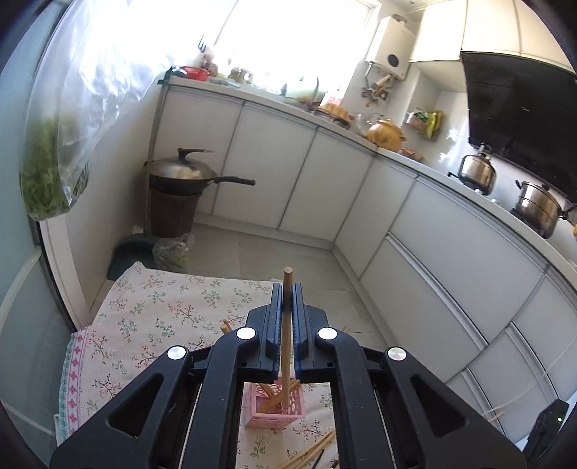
Question: Please work out how wide the white cabinets at 281,170 is.
Answer: The span of the white cabinets at 281,170 from edge to edge is 40.1 cm.

Question: Give me the depth of the white cabinets at 281,170.
Answer: The white cabinets at 281,170 has a depth from the camera of 117.7 cm.

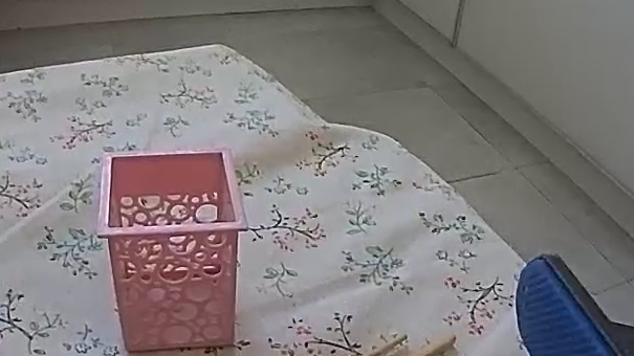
Question: Please work out how wide the pink perforated holder at 168,263 is.
Answer: The span of the pink perforated holder at 168,263 from edge to edge is 7.0 cm.

Question: Give me the depth of the pink perforated holder at 168,263.
Answer: The pink perforated holder at 168,263 has a depth from the camera of 34.1 cm.

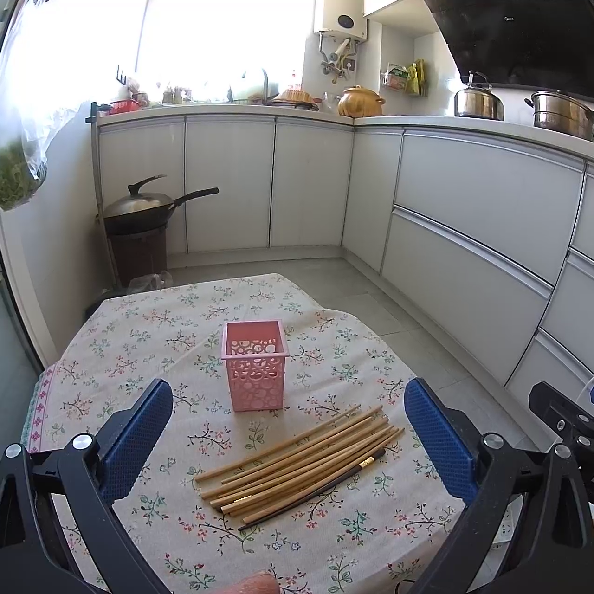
Question: Please work out how wide the frame-centre pink holder at 253,365 is.
Answer: The span of the frame-centre pink holder at 253,365 from edge to edge is 7.0 cm.

Question: Give me the depth of the frame-centre pink holder at 253,365.
Answer: The frame-centre pink holder at 253,365 has a depth from the camera of 32.9 cm.

